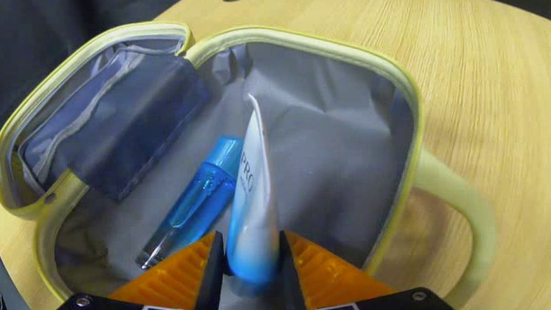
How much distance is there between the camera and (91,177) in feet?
0.67

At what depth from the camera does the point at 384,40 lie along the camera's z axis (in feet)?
1.02

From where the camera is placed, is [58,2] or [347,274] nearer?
[347,274]

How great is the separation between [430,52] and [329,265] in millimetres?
298

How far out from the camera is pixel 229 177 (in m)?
0.24

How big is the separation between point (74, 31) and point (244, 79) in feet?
1.83

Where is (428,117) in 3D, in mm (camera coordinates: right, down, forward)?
(146, -37, 244)

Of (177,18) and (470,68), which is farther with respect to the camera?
(177,18)

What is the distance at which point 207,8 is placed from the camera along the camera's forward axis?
45.8cm

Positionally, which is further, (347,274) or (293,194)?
(293,194)

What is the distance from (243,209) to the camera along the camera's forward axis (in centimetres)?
12.1

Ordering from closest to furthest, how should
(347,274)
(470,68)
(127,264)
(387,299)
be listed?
(387,299) < (347,274) < (127,264) < (470,68)

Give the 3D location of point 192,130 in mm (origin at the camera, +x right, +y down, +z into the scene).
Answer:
(-83, -28, 280)

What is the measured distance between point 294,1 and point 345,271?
0.46 m

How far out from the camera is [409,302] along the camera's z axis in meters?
0.08

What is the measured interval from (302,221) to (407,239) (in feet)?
0.28

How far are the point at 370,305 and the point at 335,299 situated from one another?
0.02 meters

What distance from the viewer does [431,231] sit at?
195 millimetres

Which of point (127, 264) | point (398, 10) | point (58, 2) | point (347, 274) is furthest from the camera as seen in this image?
point (58, 2)

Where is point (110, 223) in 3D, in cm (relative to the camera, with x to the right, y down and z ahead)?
(-15.2, 7.7, 23.4)

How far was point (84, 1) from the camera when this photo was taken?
456 millimetres

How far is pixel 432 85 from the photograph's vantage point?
26.1 centimetres

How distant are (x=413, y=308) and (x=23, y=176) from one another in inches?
13.48
